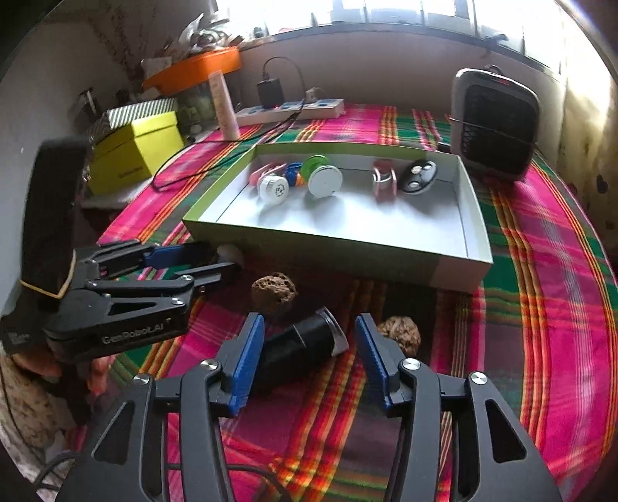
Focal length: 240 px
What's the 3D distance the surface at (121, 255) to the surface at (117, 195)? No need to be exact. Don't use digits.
Forty-one centimetres
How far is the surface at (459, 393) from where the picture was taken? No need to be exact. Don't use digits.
Six centimetres
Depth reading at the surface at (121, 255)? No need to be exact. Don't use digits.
Fourteen centimetres
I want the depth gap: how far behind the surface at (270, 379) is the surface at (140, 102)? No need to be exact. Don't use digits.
Thirty-six centimetres
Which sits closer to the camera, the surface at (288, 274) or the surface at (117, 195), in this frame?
The surface at (288, 274)
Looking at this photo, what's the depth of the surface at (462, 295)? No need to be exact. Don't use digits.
Fourteen centimetres
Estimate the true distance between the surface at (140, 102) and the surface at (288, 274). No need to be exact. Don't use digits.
Seventy-seven centimetres
